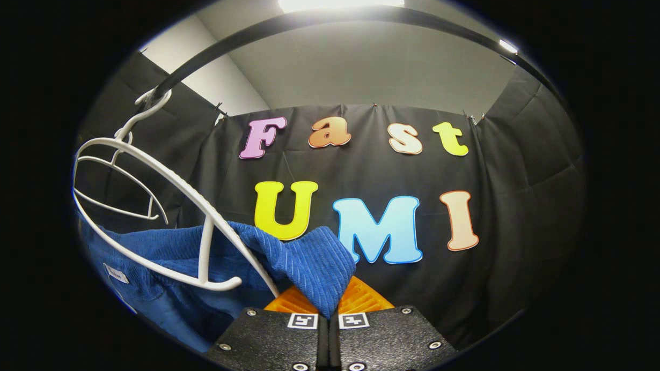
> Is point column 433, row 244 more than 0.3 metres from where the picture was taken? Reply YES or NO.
YES
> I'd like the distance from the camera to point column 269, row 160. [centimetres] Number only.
93.6
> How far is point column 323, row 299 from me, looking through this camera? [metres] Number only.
0.088
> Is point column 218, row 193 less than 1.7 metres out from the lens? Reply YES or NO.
YES
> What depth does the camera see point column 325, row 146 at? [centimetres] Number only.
90.5
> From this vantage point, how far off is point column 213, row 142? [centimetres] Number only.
109.2
